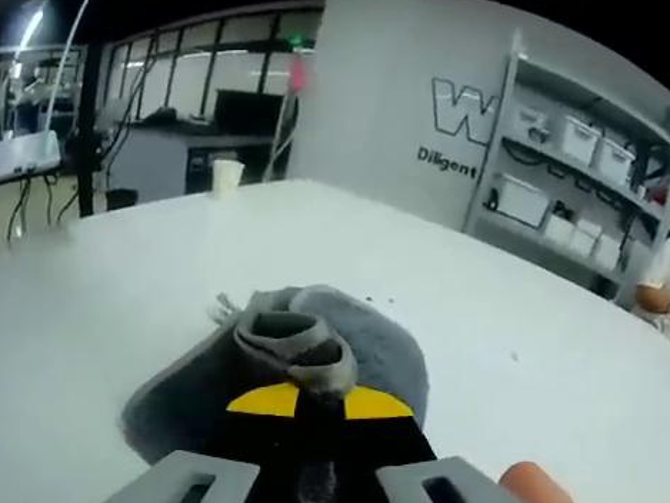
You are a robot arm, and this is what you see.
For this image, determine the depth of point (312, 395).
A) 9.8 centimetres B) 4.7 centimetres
A
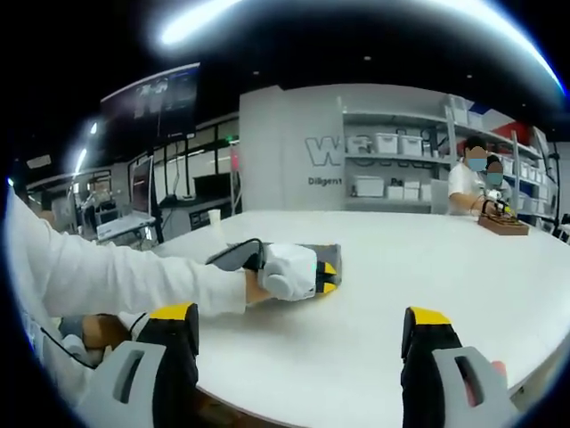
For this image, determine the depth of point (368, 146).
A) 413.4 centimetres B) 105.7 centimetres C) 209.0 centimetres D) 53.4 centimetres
C
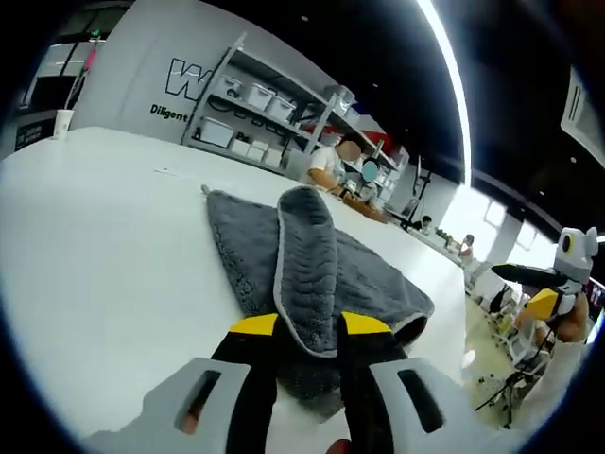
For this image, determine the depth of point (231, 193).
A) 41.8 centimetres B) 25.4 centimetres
A
